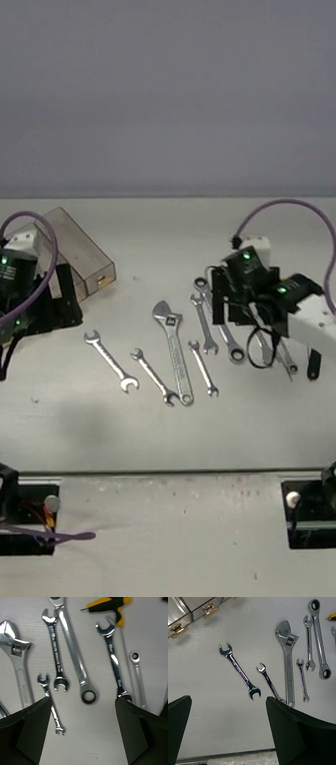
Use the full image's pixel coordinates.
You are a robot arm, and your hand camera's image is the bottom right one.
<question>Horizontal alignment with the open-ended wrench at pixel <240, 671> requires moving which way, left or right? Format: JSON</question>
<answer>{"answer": "right"}</answer>
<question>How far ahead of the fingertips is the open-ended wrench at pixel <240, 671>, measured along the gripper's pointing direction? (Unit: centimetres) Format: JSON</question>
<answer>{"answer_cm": 16.6}</answer>
